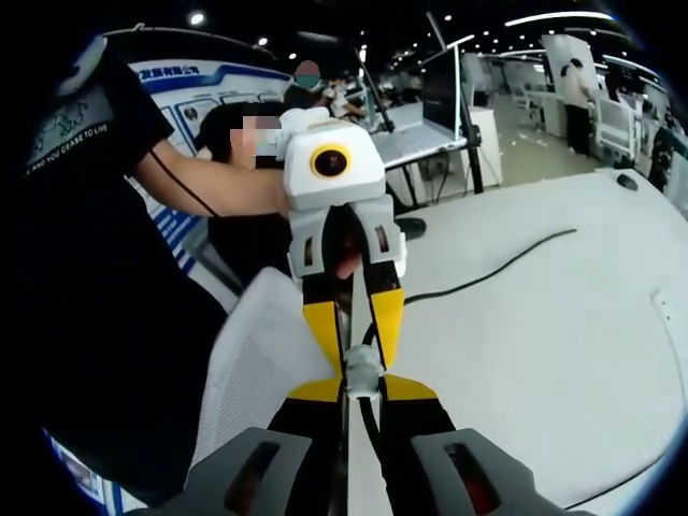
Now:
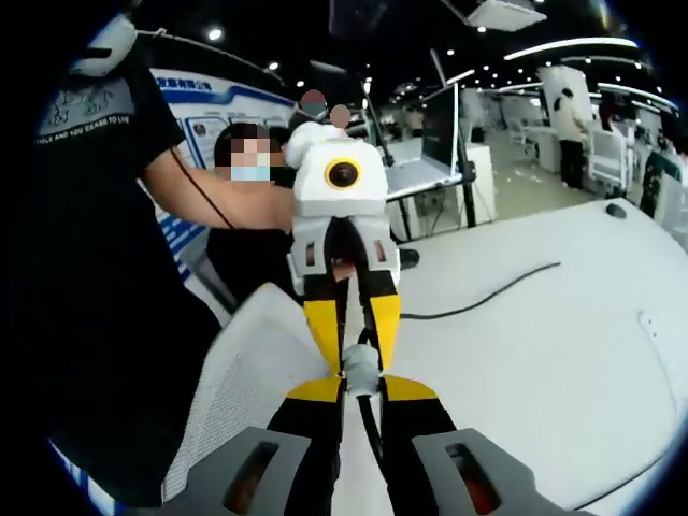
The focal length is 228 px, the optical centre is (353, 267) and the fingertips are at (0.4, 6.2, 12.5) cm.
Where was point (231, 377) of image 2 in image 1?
[240, 366]
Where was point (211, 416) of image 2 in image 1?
[223, 410]
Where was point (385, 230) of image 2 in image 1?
[387, 214]
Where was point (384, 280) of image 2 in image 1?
[386, 272]
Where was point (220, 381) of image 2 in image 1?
[229, 372]
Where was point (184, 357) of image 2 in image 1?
[192, 349]
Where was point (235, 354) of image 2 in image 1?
[242, 342]
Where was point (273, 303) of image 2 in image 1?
[276, 287]
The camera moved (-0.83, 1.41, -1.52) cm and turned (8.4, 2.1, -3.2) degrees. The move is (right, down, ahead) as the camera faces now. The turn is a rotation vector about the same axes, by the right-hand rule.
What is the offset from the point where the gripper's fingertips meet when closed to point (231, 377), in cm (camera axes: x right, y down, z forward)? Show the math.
Same point in image 1: (240, 366)
Lens distortion: too large to triangulate
Estimated depth ≈ 23.6 cm
Right of the camera ≈ -15.6 cm
Down from the camera ≈ 14.2 cm
From the fingertips = (right, down, depth) - fingertips = (-15.6, 14.2, 23.6) - (0.4, 6.2, 12.5) = (-16.0, 8.0, 11.1) cm
Would the fingertips close on that exact spot? no
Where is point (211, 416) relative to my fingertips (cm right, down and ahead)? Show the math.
Same point in image 1: (223, 410)
Lens distortion: too large to triangulate
Estimated depth ≈ 18.3 cm
Right of the camera ≈ -16.6 cm
Down from the camera ≈ 17.4 cm
From the fingertips = (right, down, depth) - fingertips = (-16.6, 17.4, 18.3) - (0.4, 6.2, 12.5) = (-17.0, 11.2, 5.8) cm
Would the fingertips close on that exact spot? no
